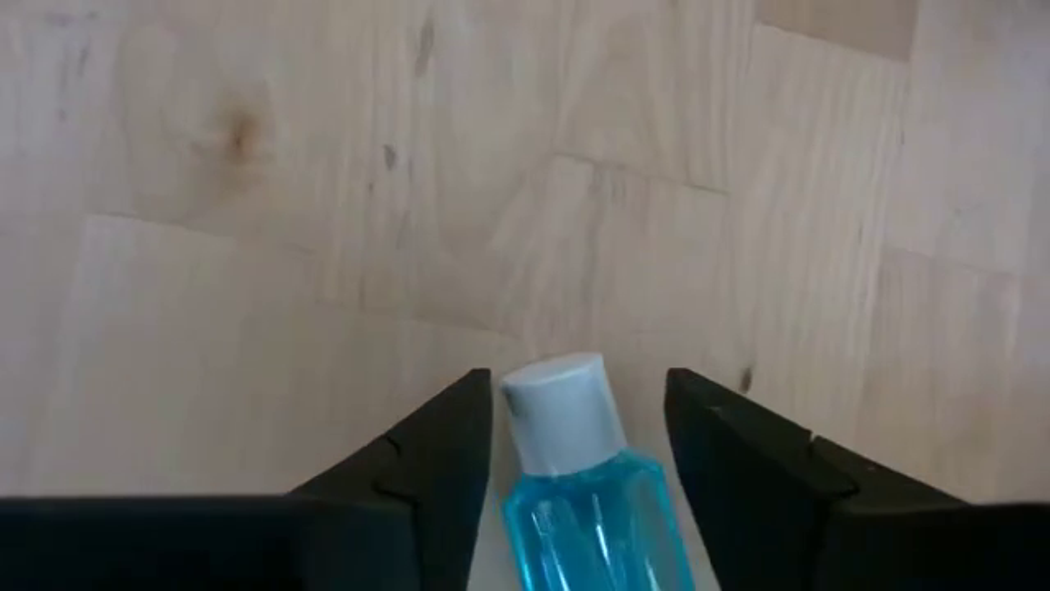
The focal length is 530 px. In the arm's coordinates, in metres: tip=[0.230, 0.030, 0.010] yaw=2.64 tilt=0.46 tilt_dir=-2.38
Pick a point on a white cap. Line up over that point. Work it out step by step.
White cap: pixel (573, 468)
Spot straight below the gripper: (578, 387)
Offset right in the picture ≈ -0.002 m
Offset up in the picture ≈ -0.016 m
Picture right, in the arm's axes = (cos(yaw), sin(yaw)) = (cos(2.64), sin(2.64)) = (-0.877, 0.481)
Picture up, in the arm's axes = (-sin(yaw), cos(yaw)) = (-0.481, -0.877)
Move = offset right · picture right + offset up · picture up = -0.002 · (-0.877, 0.481) + (-0.016) · (-0.481, -0.877) = (0.009, 0.013) m
New position = tip + move = (0.230, 0.030) + (0.009, 0.013) = (0.239, 0.043) m
Distance to move = √(0.009² + 0.013²) = 0.016 m
Lined up before moving (within 0.02 m)? 0.016 < 0.02, so yes
